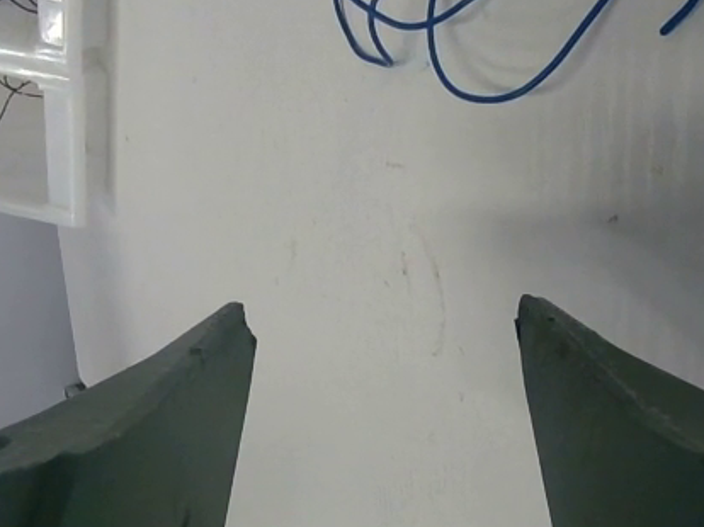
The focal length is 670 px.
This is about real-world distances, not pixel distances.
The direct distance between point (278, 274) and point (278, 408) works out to 72 mm.
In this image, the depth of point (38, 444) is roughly 76 mm.
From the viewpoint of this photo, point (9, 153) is 531 mm away.
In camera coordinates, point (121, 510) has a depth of 80 mm.
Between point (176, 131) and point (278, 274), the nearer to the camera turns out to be point (278, 274).
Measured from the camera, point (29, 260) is 780 mm away.
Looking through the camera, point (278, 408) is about 334 mm away.
